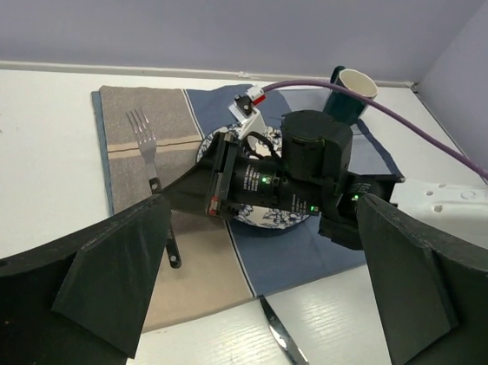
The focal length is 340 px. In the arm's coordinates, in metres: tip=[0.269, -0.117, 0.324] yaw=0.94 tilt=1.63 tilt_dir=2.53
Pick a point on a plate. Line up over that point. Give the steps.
Plate: at (258, 217)
Where the gripper would land: (183, 361)
Offset right in the image ≈ 0.074 m
Offset up in the image ≈ 0.197 m
Image right, in the arm's axes = (cos(yaw), sin(yaw)) = (cos(0.94), sin(0.94)) = (0.590, 0.808)
Image up, in the arm's axes = (-sin(yaw), cos(yaw)) = (-0.808, 0.590)
Move = offset right · image right + offset up · image up = 0.074 · (0.590, 0.808) + 0.197 · (-0.808, 0.590) = (-0.116, 0.176) m
New position = tip + move = (0.269, -0.117) + (-0.116, 0.176) = (0.153, 0.059) m
Distance to move = √((-0.116)² + 0.176²) = 0.211 m
Lined up before moving (within 0.02 m)? 0.211 ≥ 0.02, so no
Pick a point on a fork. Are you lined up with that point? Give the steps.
Fork: at (146, 139)
Where the gripper would land: (183, 361)
Offset right in the image ≈ -0.115 m
Offset up in the image ≈ 0.302 m
Image right, in the arm's axes = (cos(yaw), sin(yaw)) = (cos(0.94), sin(0.94)) = (0.590, 0.808)
Image up, in the arm's axes = (-sin(yaw), cos(yaw)) = (-0.808, 0.590)
Move = offset right · image right + offset up · image up = -0.115 · (0.590, 0.808) + 0.302 · (-0.808, 0.590) = (-0.312, 0.085) m
New position = tip + move = (0.269, -0.117) + (-0.312, 0.085) = (-0.043, -0.032) m
Distance to move = √((-0.312)² + 0.085²) = 0.323 m
Lined up (within 0.02 m)? 0.323 ≥ 0.02, so no
